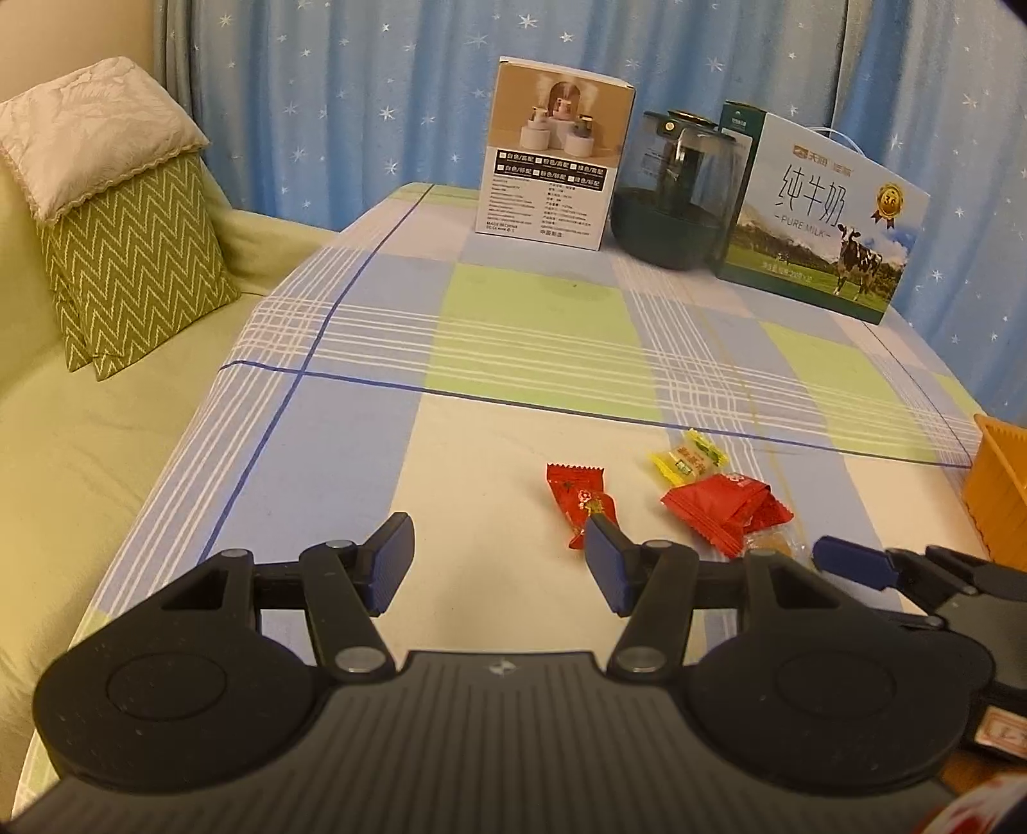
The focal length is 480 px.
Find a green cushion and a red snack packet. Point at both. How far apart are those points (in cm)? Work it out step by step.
Green cushion: at (137, 258), depth ~ 69.4 cm
Red snack packet: at (576, 487), depth ~ 21.7 cm
Difference across the image ~ 80.1 cm
Depth difference = 69.4 - 21.7 = 47.7 cm
Distance = sqrt(difference across the image**2 + depth difference**2) = sqrt(80.1**2 + 47.7**2) = 93.2 cm
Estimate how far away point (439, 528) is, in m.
0.210
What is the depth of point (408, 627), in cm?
17.2
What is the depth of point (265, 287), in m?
0.963
